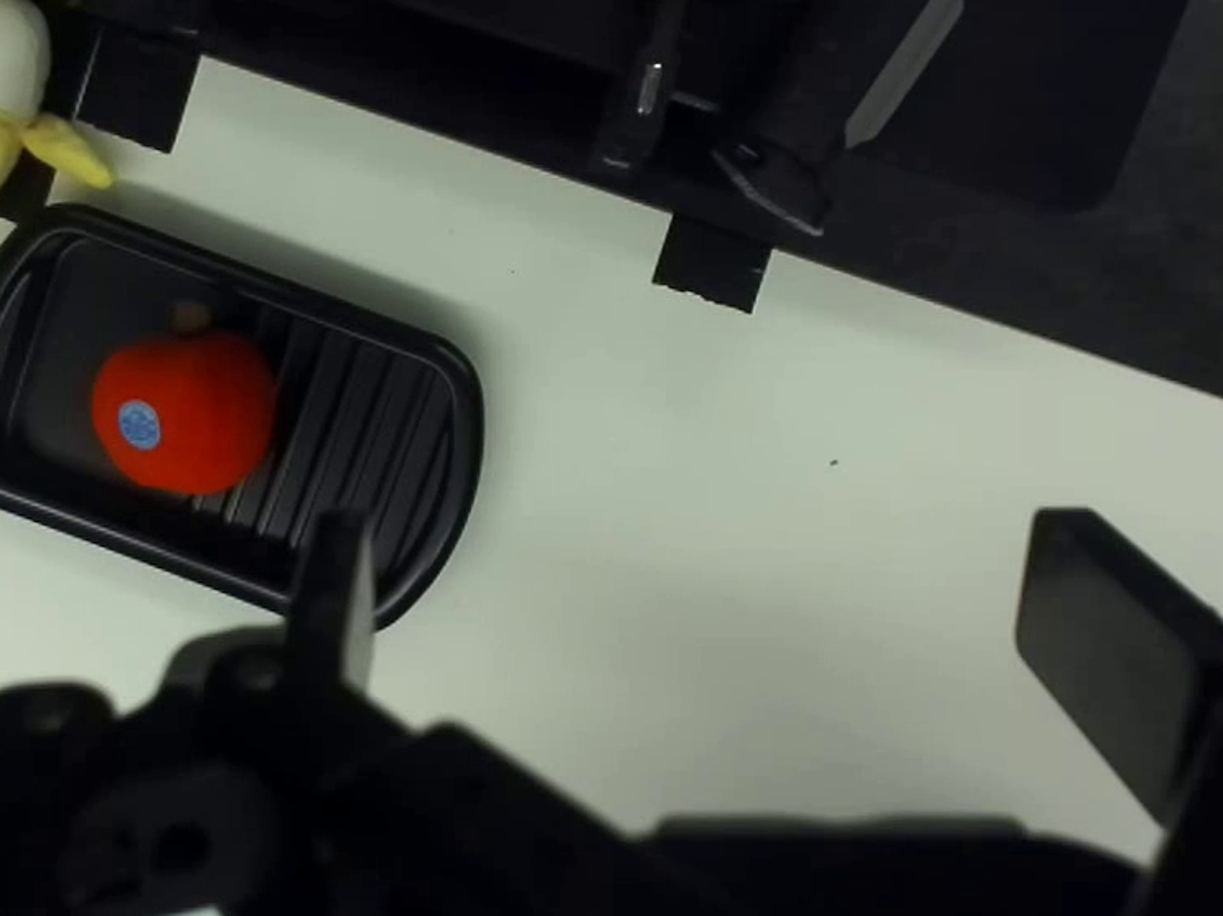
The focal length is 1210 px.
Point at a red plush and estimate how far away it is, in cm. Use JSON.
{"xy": [200, 412], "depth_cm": 52.3}
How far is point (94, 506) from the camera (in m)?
0.587
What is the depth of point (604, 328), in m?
0.581
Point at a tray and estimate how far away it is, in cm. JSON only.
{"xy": [370, 422], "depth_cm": 58.3}
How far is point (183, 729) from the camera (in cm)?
11.4
